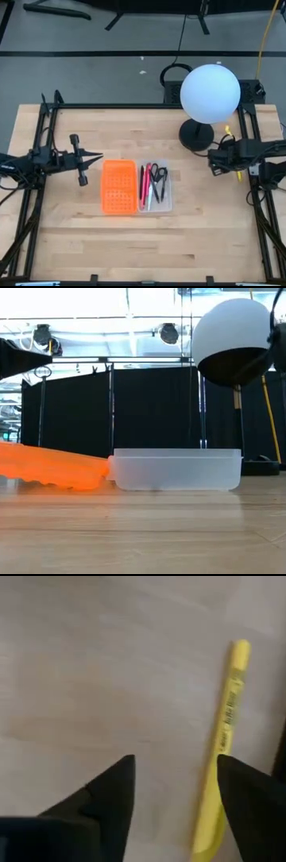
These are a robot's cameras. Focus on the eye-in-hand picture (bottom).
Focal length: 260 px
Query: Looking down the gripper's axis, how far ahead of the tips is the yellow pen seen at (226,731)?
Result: 5.5 cm in the pointing direction.
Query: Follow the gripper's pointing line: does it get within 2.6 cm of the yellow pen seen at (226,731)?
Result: No.
